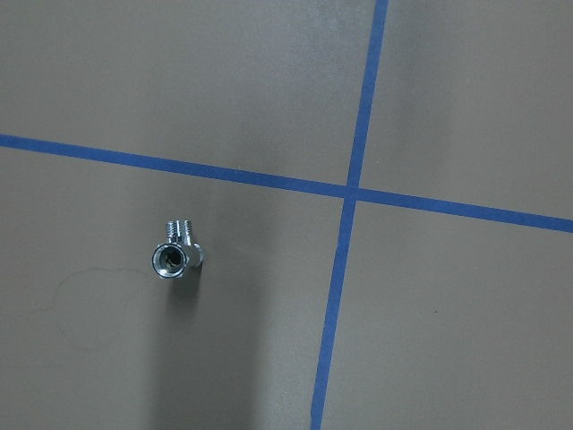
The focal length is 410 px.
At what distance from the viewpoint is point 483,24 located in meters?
0.332

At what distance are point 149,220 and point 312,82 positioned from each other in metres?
0.174

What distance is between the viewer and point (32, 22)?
1.125 ft

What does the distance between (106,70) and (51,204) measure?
0.393 ft

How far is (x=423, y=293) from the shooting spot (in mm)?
332

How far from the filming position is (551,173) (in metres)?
0.329

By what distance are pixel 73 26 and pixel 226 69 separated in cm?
13.2

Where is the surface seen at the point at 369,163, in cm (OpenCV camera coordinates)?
(6.7, -4.1, 33.3)

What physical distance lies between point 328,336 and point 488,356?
129 millimetres

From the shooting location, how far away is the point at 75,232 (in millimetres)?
342

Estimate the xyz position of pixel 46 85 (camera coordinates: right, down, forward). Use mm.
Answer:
(-198, -106, 342)

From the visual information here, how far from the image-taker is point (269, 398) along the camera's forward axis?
13.24 inches

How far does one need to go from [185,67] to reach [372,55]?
0.497 feet

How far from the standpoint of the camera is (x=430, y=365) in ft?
1.091

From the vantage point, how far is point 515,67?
0.330 m

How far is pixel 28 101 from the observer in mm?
342

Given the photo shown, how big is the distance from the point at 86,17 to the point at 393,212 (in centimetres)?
29.9

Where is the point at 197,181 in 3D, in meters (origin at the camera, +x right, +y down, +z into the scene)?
(-0.072, -0.027, 0.338)
